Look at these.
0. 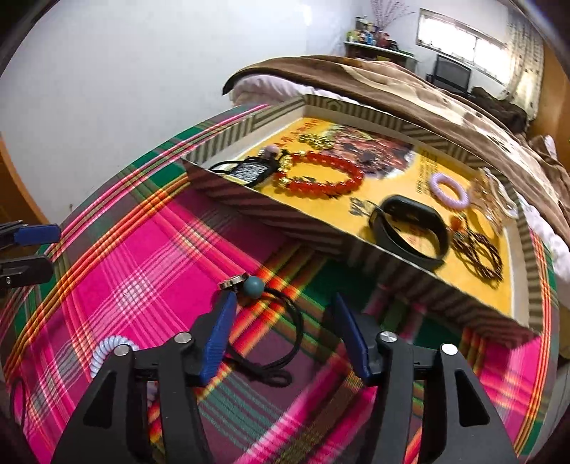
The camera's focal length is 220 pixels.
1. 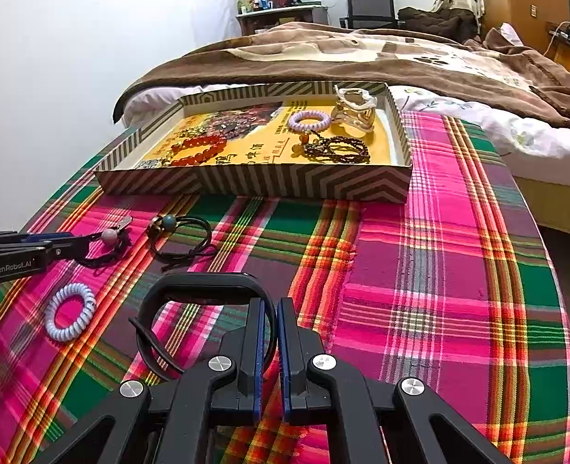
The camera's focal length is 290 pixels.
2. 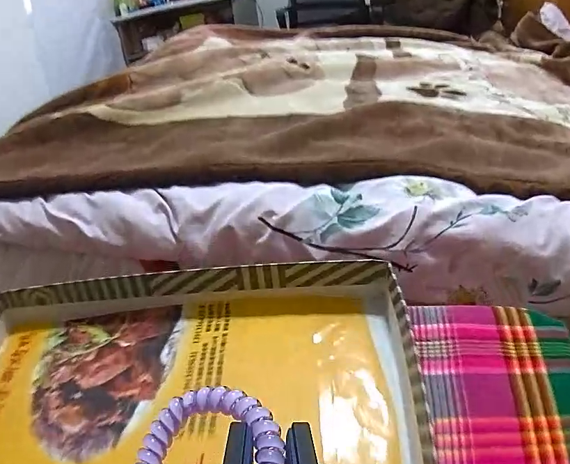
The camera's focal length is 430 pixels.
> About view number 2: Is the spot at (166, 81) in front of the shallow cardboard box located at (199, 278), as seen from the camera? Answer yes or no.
No.
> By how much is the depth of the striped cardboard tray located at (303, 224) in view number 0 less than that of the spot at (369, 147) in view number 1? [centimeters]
15.1 cm.
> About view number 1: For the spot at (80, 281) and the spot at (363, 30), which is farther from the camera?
The spot at (363, 30).
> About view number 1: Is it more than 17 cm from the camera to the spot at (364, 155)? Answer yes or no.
Yes.
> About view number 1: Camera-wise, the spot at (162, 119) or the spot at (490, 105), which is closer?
The spot at (162, 119).
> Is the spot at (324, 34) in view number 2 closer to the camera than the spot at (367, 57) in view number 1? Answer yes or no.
No.
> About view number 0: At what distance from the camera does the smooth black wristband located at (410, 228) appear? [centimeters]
Roughly 15.4 cm.
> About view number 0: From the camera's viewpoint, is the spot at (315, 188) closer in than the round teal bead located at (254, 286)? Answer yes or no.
No.
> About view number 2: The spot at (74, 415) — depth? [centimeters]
Roughly 23.7 cm.
